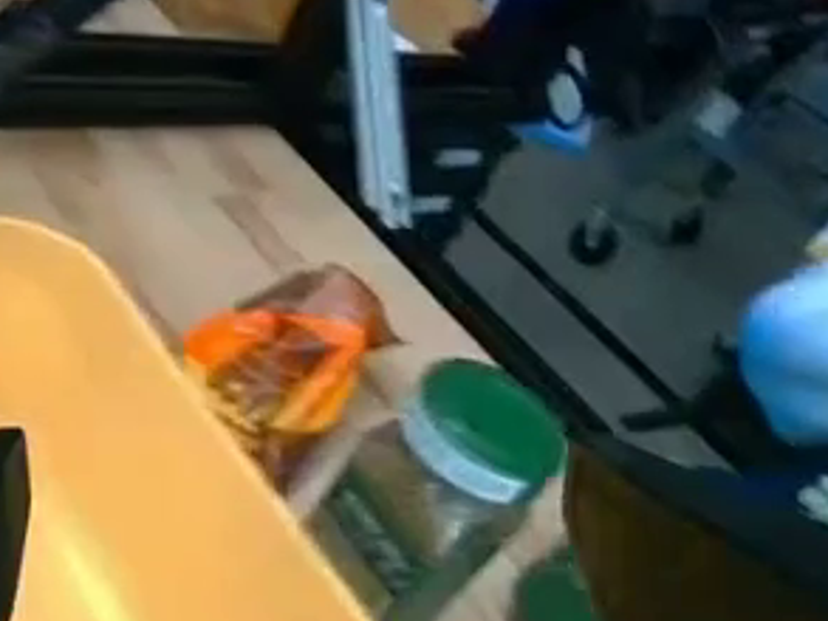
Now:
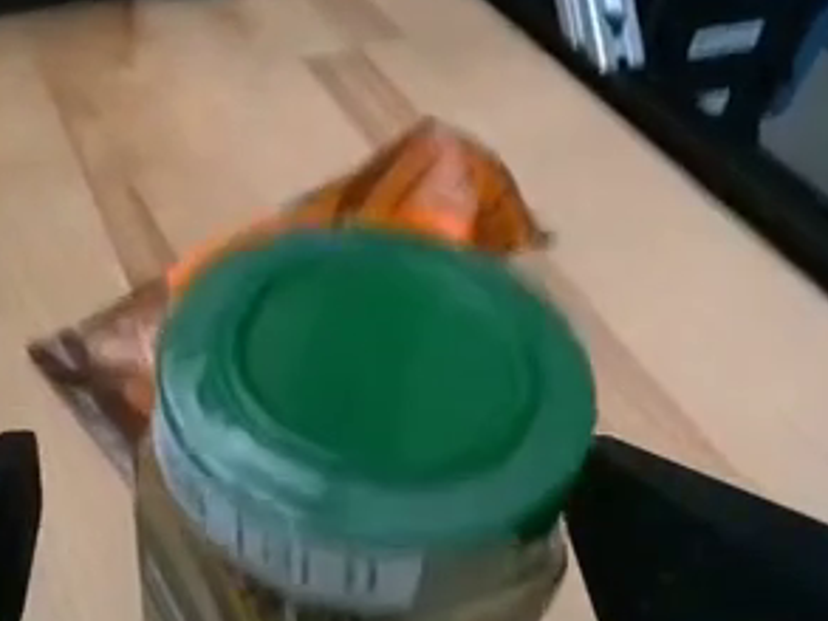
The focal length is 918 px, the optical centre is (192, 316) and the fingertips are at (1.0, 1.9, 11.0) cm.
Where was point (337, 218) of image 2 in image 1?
[285, 319]
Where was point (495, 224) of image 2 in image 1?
[372, 331]
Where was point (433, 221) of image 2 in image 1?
[346, 327]
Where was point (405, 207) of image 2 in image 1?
[328, 317]
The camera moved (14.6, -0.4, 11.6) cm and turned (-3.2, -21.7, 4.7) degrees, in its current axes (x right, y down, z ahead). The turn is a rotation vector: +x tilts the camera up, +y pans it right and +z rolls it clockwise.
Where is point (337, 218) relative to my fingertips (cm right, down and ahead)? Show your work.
Match in image 1: (285, 319)
Lens distortion: small
Without the rotation = (285, 319) rotated by (3.2, 21.7, -4.7) degrees = (667, 240)
Shift in x = 667 - 337 = 330 px
Pixels from centre = 667 - 192 = 475 px
Depth = (focal length * move right - pixels from centre * move ahead) / shift = (918 * 14.6 - 475 * 11.6) / 330 = (13402.8 - 5510) / 330 = 7892.8 / 330 = 23.9 cm
Right of the camera = (x - centre x) * depth / focal length = (337 - 192) * 23.9 / 918 = 3.8 cm
Down from the camera = (y - centre y) * depth / focal length = (218 - 316) * 23.9 / 918 = -2.6 cm
Offset = (right, down, depth) - fingertips = (3.8, -2.6, 23.9) - (1.0, 1.9, 11.0) = (2.8, -4.5, 12.9) cm
Is that point where the fingertips would close? no
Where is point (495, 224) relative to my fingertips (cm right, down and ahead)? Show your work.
Match in image 1: (372, 331)
Lens distortion: small
Without the rotation = (372, 331) rotated by (3.2, 21.7, -4.7) degrees = (782, 244)
Shift in x = 782 - 495 = 287 px
Pixels from centre = 782 - 192 = 590 px
Depth = (focal length * move right - pixels from centre * move ahead) / shift = (918 * 14.6 - 590 * 11.6) / 287 = (13402.8 - 6844) / 287 = 6558.8 / 287 = 22.9 cm
Right of the camera = (x - centre x) * depth / focal length = (495 - 192) * 22.9 / 918 = 7.6 cm
Down from the camera = (y - centre y) * depth / focal length = (224 - 316) * 22.9 / 918 = -2.3 cm
Offset = (right, down, depth) - fingertips = (7.6, -2.3, 22.9) - (1.0, 1.9, 11.0) = (6.6, -4.2, 11.9) cm
Is that point where the fingertips would close? no
